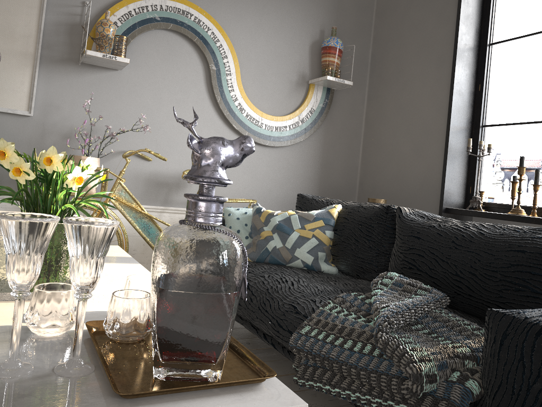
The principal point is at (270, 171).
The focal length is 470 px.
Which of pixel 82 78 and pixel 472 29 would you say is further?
pixel 472 29

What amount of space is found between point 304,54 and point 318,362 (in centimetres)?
285

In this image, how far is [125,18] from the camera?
3117 mm

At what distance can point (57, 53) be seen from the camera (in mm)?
2959

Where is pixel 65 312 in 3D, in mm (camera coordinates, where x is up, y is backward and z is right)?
(-250, -829, -363)

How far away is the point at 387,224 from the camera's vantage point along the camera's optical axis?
2.27 m

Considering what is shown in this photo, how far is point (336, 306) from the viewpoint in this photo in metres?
1.64

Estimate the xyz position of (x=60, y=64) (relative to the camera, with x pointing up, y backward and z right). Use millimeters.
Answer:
(678, -2968, -1334)

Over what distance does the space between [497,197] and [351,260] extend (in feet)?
128

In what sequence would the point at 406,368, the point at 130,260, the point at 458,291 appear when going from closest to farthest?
the point at 406,368 → the point at 130,260 → the point at 458,291

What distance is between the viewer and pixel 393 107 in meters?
3.83

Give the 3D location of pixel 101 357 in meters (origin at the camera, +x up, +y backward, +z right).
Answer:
(-0.29, -0.72, -0.26)

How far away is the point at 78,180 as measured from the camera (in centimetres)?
106

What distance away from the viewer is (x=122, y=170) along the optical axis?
117 inches

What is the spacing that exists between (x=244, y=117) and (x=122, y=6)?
3.71ft

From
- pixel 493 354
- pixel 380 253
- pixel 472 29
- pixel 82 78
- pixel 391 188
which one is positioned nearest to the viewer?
pixel 493 354

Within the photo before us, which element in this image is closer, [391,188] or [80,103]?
[80,103]

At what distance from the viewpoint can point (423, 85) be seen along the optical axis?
11.7 feet

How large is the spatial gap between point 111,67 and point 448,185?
2.42 m

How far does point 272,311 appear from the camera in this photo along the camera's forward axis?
1.85 metres

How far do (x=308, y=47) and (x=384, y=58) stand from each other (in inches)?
26.5

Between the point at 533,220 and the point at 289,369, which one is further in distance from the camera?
the point at 533,220

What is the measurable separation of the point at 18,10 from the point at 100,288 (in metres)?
2.34
